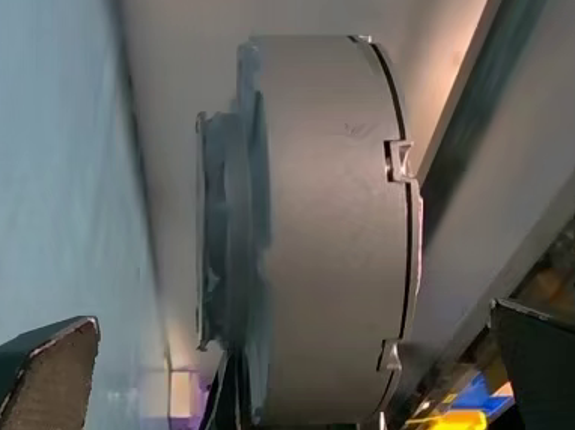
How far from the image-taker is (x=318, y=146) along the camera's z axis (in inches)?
3.40

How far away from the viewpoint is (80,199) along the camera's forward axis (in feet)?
1.439

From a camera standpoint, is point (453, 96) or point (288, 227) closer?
point (288, 227)

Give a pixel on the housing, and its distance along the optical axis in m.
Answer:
(319, 229), 0.084 m

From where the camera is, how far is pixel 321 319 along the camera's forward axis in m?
0.087

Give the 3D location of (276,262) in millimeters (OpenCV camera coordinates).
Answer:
(-2, 7, 84)

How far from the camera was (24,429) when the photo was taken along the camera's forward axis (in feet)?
0.229

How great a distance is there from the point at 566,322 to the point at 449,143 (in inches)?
30.88

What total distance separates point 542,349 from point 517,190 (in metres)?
0.791

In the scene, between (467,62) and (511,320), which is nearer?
(511,320)

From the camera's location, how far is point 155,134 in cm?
72.0

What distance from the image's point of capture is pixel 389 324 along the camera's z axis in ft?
0.290

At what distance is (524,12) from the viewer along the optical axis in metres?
0.679

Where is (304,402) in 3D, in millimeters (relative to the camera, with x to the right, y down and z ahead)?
(3, 30, 94)

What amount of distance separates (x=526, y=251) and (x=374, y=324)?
2.832 feet

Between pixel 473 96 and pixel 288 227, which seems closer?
pixel 288 227

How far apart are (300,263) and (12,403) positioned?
0.136 feet

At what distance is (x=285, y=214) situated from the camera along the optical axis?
0.083 meters
